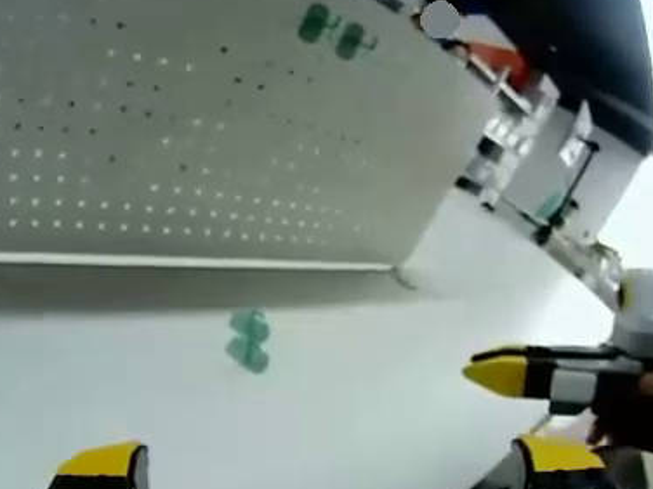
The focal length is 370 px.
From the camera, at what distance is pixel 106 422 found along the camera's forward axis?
226 mm

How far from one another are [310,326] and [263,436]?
0.571ft

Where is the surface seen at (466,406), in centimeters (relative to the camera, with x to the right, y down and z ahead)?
(18.3, 20.8, 42.3)

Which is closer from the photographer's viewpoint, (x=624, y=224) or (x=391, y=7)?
(x=391, y=7)

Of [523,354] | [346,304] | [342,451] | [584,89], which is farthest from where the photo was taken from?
[584,89]

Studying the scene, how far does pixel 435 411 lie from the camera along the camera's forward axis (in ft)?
1.290

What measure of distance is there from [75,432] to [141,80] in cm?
30.2

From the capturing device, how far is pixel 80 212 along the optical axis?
32.2 centimetres

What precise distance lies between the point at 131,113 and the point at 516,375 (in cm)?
38.9

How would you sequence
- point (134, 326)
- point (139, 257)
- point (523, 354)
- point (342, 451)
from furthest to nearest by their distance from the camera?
point (139, 257) → point (134, 326) → point (342, 451) → point (523, 354)

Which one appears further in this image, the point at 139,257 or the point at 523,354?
the point at 139,257

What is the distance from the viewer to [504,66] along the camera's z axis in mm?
3733

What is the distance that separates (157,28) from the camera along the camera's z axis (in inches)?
10.29

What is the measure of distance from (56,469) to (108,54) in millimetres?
333

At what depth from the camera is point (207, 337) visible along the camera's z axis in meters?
0.356

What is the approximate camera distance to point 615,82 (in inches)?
124.29

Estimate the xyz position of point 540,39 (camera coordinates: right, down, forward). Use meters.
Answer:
(2.469, -2.452, 3.285)

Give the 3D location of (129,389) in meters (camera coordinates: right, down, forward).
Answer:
(-0.167, 0.119, 0.262)

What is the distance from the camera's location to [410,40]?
15.75 inches

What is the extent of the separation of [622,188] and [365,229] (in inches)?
212.13

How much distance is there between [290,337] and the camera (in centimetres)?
41.0

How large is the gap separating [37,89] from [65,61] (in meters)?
0.035

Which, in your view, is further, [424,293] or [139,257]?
[424,293]
